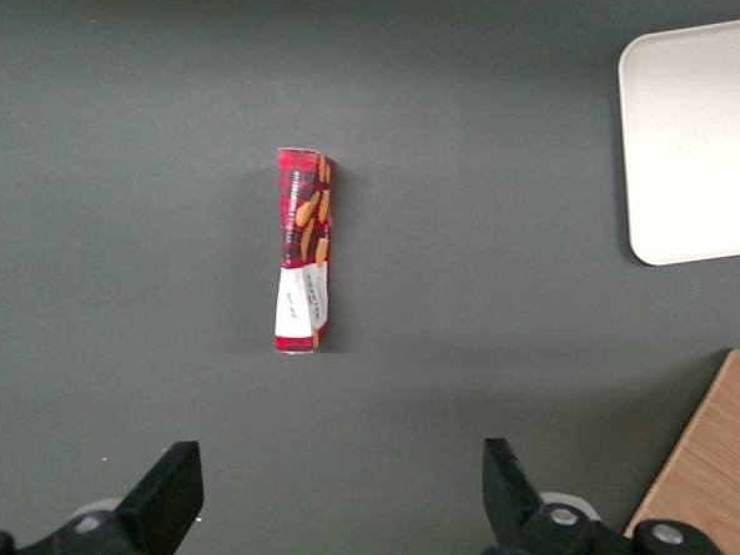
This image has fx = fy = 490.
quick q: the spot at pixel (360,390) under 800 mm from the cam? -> Yes.
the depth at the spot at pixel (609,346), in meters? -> I'd say 0.604 m.
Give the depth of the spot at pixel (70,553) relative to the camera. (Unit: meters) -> Depth: 0.094 m.
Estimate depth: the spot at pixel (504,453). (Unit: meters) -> About 0.132 m.
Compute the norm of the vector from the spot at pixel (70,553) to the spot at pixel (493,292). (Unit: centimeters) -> approx 55.1 cm
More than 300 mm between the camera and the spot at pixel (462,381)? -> Yes.
